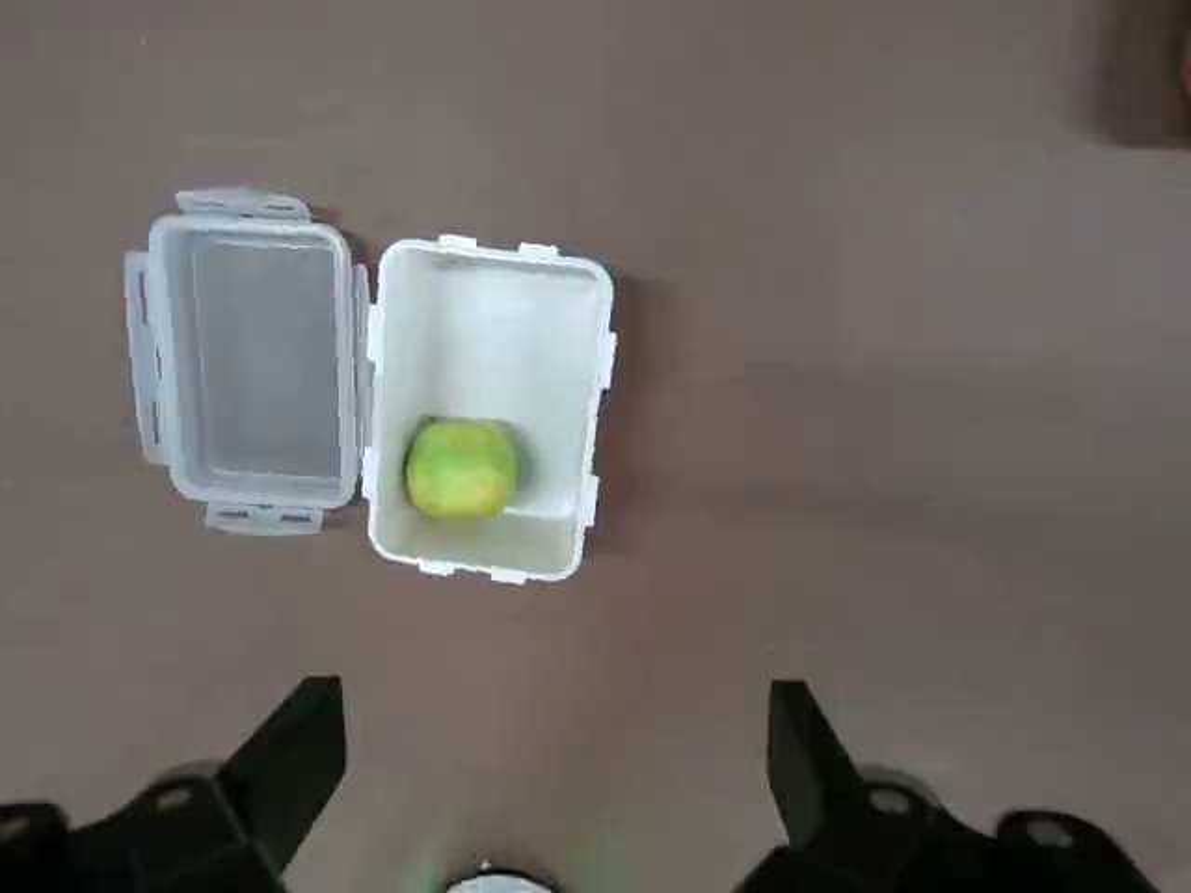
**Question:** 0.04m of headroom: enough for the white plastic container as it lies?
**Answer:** No.

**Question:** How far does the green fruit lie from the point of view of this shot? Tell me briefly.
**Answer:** It's about 0.508m away.

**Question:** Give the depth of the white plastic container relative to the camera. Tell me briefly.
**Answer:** It's roughly 0.581m from the lens.

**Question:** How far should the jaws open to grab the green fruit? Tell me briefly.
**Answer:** It's about 0.078m across.

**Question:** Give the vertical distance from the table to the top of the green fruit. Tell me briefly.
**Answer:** It reaches 0.089m.

